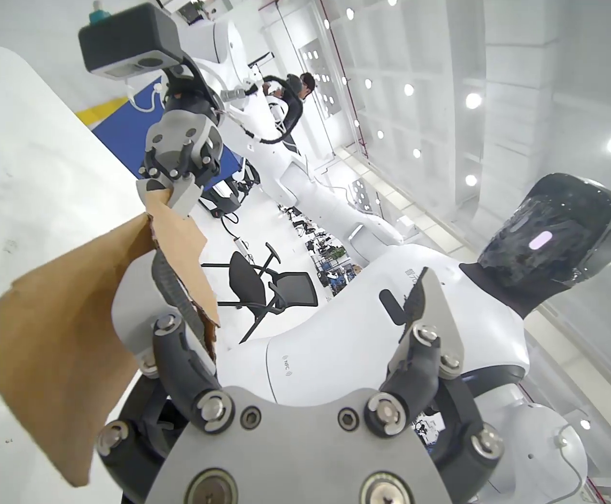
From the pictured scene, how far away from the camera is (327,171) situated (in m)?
7.253

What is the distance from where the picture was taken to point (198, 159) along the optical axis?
0.225 metres

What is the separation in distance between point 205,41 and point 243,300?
1479mm

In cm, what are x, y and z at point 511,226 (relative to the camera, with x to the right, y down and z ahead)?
(39.0, -4.9, 43.1)

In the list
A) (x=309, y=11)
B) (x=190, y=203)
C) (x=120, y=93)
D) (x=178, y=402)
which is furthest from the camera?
(x=309, y=11)

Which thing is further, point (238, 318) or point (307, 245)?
point (307, 245)

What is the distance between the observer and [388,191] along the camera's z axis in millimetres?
6792

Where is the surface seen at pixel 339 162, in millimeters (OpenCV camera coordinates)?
(1077, -2819, 7339)

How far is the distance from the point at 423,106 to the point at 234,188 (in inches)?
170.78

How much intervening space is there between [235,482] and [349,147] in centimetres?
848.5

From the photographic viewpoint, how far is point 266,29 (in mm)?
5753

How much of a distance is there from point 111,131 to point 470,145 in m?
5.408

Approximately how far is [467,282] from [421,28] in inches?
213.28

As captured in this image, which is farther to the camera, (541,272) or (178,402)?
(541,272)

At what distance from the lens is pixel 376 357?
0.368 meters

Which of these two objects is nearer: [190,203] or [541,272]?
[190,203]

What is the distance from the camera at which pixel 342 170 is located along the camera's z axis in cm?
729.0

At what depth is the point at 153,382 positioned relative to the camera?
7.2 centimetres

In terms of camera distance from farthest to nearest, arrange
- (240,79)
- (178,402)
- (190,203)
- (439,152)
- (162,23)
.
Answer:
(439,152) → (240,79) → (190,203) → (162,23) → (178,402)

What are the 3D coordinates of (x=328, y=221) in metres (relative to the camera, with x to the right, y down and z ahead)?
(0.058, -0.077, 0.596)

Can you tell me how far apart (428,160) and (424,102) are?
124.6 centimetres

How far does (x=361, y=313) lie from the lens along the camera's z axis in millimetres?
415

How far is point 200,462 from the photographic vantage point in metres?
0.049
